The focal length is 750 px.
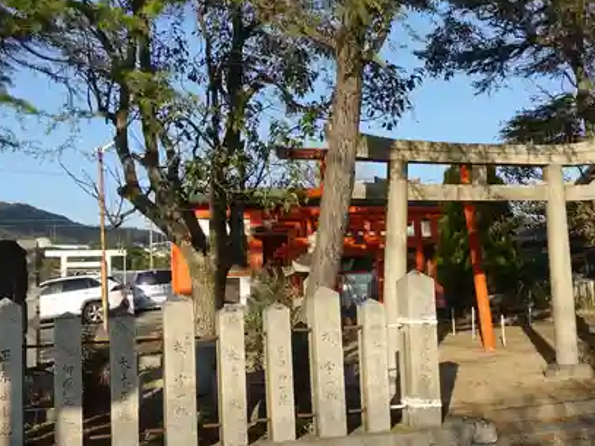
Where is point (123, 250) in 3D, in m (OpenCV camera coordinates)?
(-11.24, 1.83, 49.45)

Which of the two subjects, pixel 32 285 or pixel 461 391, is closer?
pixel 461 391

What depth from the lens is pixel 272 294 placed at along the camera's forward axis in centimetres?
938

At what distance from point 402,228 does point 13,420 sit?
4259 mm

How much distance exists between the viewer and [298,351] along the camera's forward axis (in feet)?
20.8

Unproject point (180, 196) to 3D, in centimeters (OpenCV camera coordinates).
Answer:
(-126, -28, 828)

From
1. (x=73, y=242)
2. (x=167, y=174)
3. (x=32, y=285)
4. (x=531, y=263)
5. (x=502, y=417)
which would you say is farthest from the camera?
(x=73, y=242)

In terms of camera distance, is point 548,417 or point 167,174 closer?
point 548,417

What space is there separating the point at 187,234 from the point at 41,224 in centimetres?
6681

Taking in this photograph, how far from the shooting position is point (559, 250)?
8.00 metres

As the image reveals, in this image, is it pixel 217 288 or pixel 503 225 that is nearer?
pixel 217 288

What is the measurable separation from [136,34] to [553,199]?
4.65m

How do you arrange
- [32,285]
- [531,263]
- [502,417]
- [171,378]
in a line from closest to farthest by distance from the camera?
[171,378] → [502,417] → [32,285] → [531,263]

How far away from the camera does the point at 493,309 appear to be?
570 inches

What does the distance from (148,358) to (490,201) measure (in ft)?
15.5

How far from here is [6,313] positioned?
4.54m

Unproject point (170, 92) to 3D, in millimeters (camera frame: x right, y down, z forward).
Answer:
(-1119, -1146, 6784)

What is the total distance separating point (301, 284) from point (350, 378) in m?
5.02

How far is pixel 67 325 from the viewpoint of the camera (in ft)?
15.5

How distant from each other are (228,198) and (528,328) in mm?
6158

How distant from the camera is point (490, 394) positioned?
7.14 meters

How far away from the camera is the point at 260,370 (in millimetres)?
7473

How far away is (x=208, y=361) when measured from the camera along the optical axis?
296 inches
